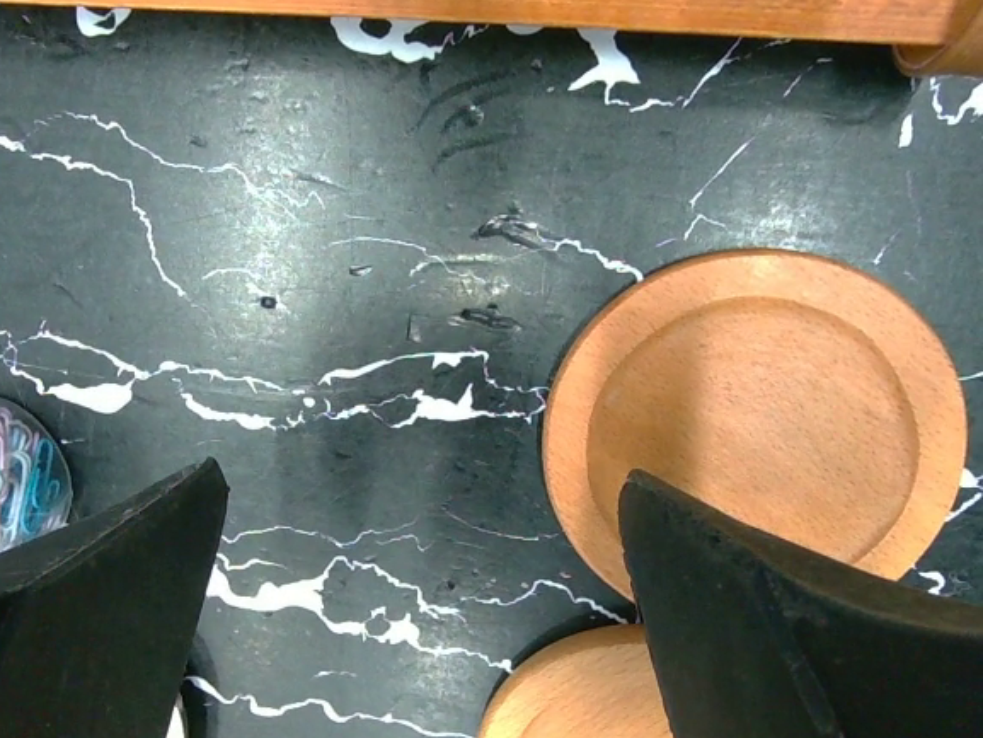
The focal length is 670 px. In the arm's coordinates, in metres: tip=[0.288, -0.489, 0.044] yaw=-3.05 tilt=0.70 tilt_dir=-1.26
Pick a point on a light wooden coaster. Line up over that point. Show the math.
Light wooden coaster: at (755, 408)
Where the gripper would land: (435, 452)
Gap right in the picture ≈ 0.074 m
Gap up in the picture ≈ 0.016 m
Picture right, in the arm's axes = (cos(yaw), sin(yaw)) = (cos(-3.05), sin(-3.05)) = (-0.996, -0.091)
Picture up, in the arm's axes = (-sin(yaw), cos(yaw)) = (0.091, -0.996)
Move = gap right × picture right + gap up × picture up = 0.074 × (-0.996, -0.091) + 0.016 × (0.091, -0.996) = (-0.072, -0.023) m
Target = tip + move = (0.288, -0.489) + (-0.072, -0.023) = (0.216, -0.512) m
Length of the move = √((-0.072)² + (-0.023)²) = 0.076 m
Lined up already (within 0.02 m)? 0.076 ≥ 0.02, so no
